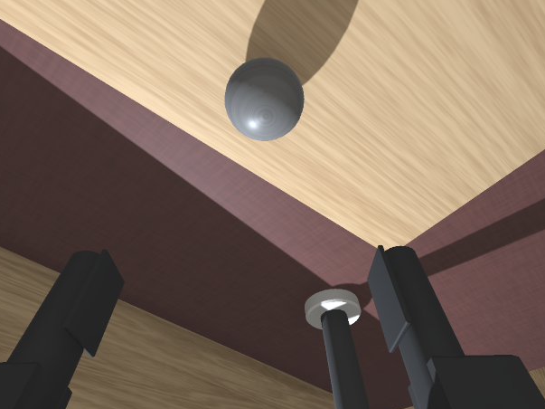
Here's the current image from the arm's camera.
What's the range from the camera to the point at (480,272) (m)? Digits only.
0.477
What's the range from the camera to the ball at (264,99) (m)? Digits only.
0.225
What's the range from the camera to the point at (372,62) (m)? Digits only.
0.273
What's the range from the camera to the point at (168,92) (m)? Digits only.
0.281
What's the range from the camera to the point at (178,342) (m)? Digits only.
0.521
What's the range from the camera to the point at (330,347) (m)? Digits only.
0.446
